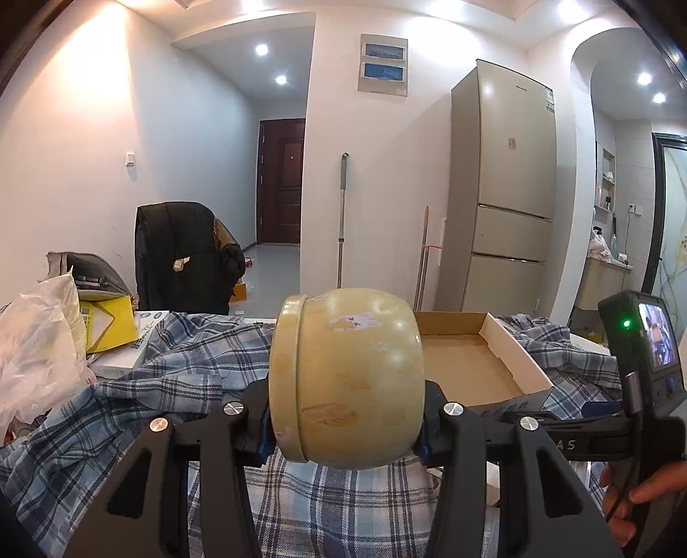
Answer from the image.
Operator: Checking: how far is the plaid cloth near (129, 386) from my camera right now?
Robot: about 0.6 feet
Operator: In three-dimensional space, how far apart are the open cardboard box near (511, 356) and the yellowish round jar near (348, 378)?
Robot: about 1.1 feet
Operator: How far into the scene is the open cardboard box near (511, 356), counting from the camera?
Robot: about 1.0 feet
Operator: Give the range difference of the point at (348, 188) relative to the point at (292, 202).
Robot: about -8.2 feet
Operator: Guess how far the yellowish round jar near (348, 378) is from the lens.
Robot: about 0.2 feet
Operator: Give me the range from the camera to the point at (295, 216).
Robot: about 13.5 feet
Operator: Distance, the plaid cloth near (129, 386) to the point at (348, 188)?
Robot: about 5.2 feet
